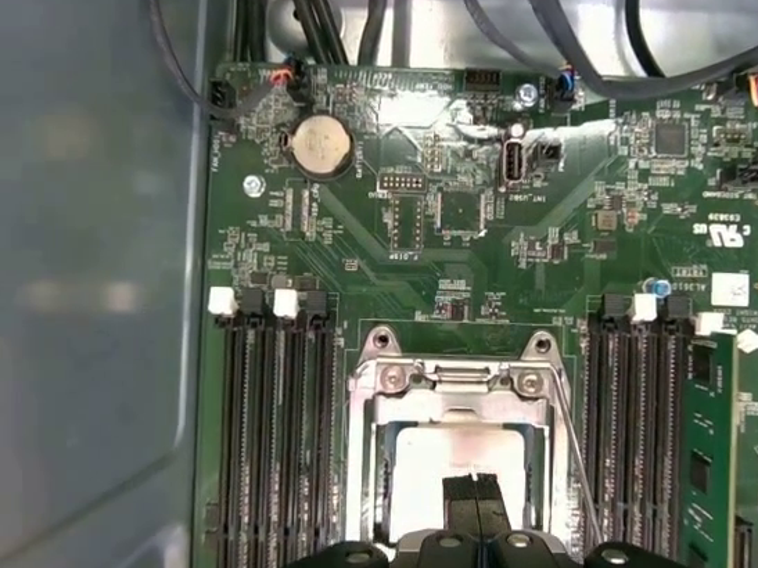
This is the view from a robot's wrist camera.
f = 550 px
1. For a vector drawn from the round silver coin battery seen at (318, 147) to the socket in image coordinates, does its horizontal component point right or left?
right
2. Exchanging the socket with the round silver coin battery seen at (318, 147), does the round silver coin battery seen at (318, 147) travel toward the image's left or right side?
right
